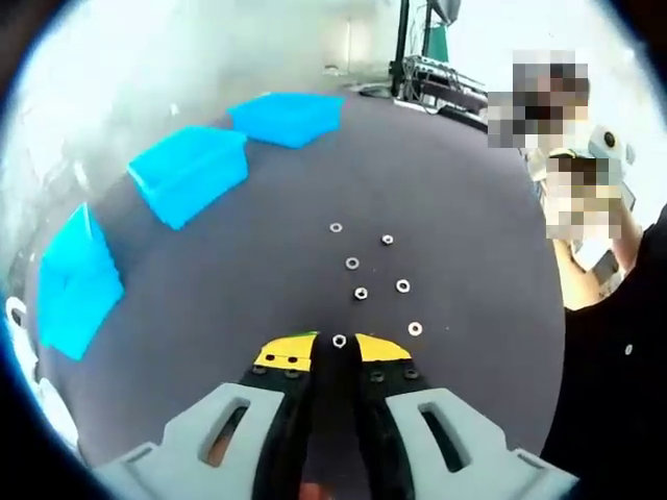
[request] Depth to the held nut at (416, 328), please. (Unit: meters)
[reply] Roughly 0.132 m
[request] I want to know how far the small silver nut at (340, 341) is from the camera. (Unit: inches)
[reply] Roughly 5.0 in
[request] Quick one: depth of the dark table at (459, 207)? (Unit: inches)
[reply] Roughly 8.6 in
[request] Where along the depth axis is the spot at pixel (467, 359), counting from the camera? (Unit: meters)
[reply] Roughly 0.115 m
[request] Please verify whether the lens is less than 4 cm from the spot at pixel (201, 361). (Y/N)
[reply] N
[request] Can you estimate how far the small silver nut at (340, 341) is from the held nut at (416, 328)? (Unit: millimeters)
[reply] Roughly 50 mm
